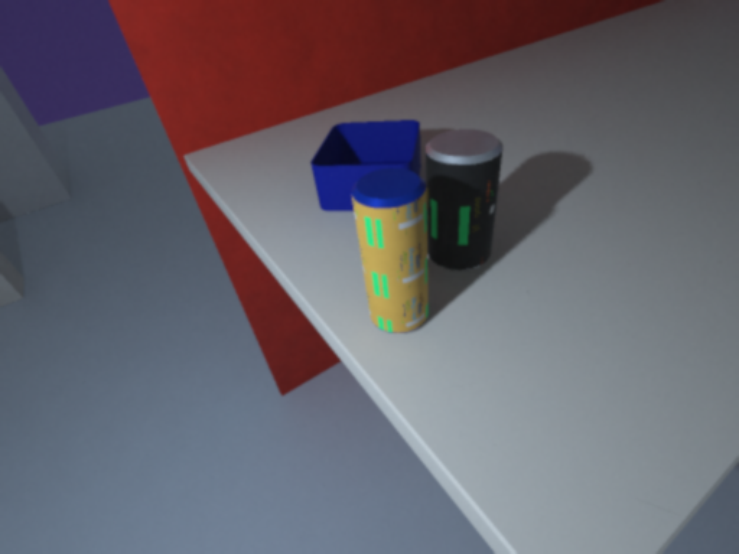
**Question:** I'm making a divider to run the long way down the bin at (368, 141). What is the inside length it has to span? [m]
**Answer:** Roughly 0.136 metres

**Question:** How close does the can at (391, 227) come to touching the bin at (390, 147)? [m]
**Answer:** Roughly 0.151 metres

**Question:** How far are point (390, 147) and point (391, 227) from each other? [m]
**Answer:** Roughly 0.357 metres

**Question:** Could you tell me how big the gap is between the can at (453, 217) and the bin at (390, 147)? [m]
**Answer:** Roughly 0.073 metres

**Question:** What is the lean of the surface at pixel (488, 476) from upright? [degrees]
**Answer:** Roughly 90°

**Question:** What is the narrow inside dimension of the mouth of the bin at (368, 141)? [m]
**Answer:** Roughly 0.121 metres

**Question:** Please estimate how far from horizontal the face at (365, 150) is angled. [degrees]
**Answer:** Roughly 90°

